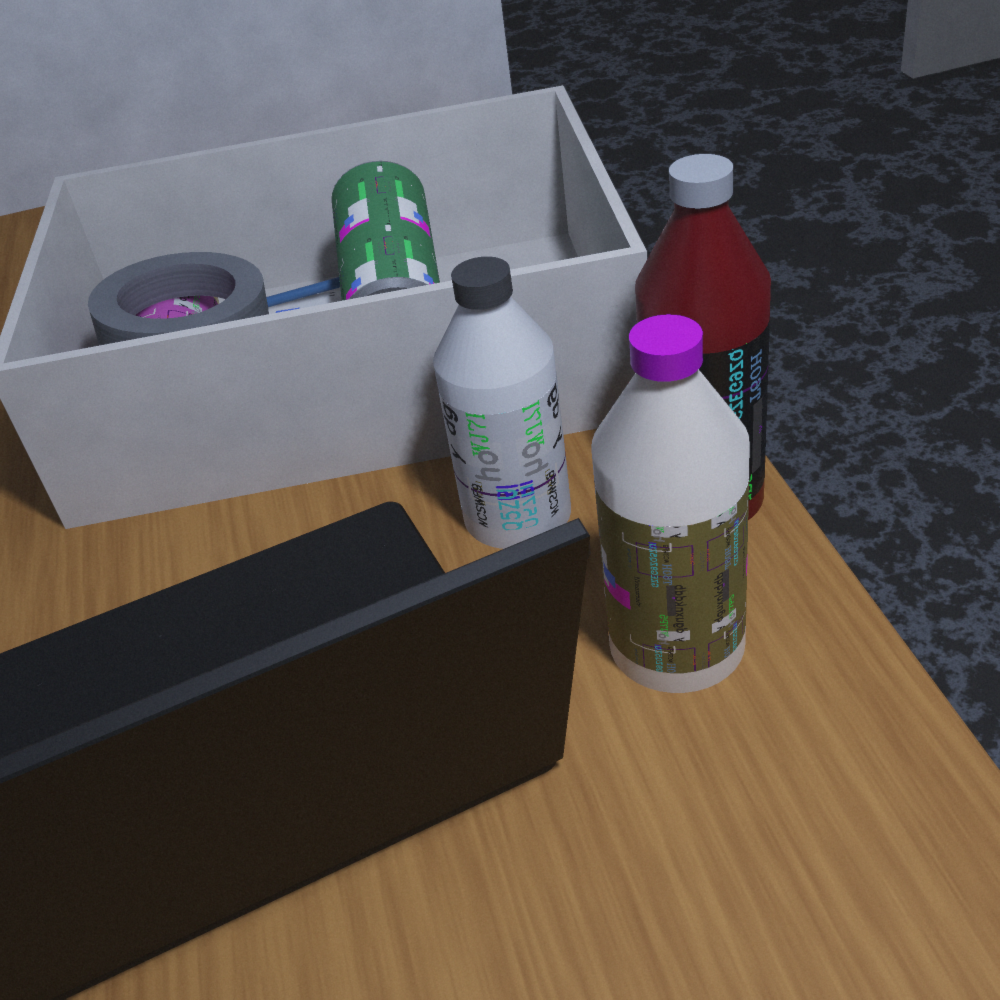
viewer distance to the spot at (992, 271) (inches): 80.0
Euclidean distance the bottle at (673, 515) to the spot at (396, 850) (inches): 7.8
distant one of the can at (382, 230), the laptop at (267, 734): can
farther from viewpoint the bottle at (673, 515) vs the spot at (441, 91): spot at (441, 91)
